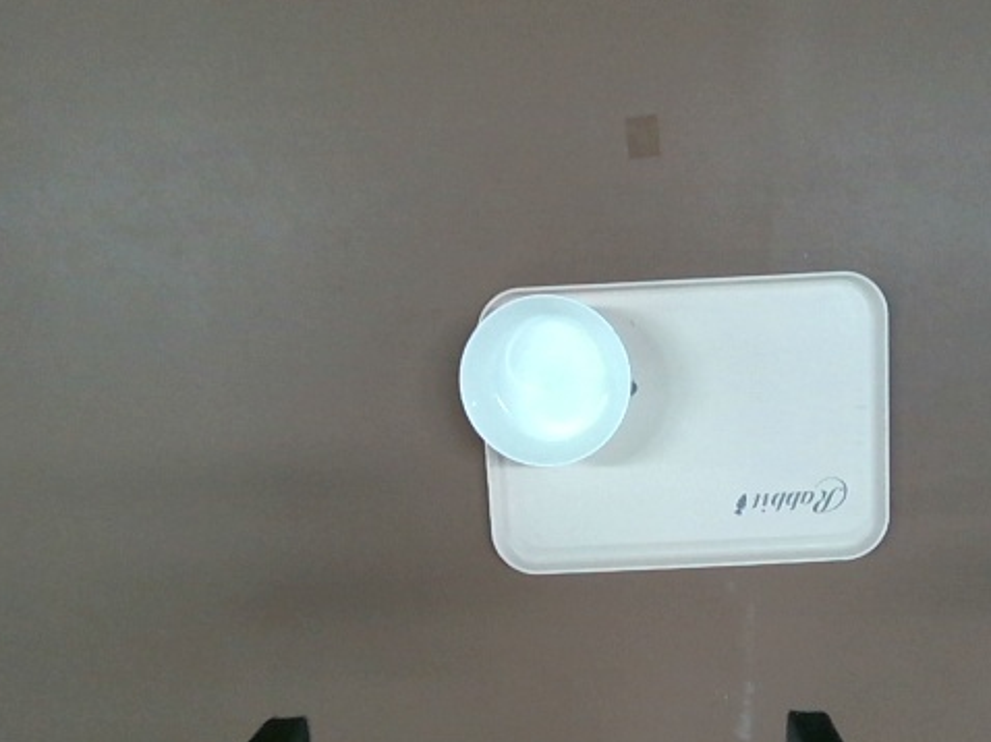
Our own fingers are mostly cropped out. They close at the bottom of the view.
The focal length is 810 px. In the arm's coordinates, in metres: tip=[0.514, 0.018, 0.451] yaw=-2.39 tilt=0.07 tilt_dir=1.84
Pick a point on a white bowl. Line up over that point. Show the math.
White bowl: at (544, 369)
Spot straight below the gripper: (608, 426)
Gap right in the picture ≈ -0.047 m
Gap up in the picture ≈ 0.039 m
Picture right, in the arm's axes = (cos(yaw), sin(yaw)) = (cos(-2.39), sin(-2.39)) = (-0.731, -0.683)
Picture up, in the arm's axes = (-sin(yaw), cos(yaw)) = (0.683, -0.731)
Move = gap right × picture right + gap up × picture up = -0.047 × (-0.731, -0.683) + 0.039 × (0.683, -0.731) = (0.061, 0.004) m
Target = tip + move = (0.514, 0.018) + (0.061, 0.004) = (0.575, 0.022) m
Length of the move = √(0.061² + 0.004²) = 0.061 m
Already lined up (within 0.02 m)? 0.061 ≥ 0.02, so no
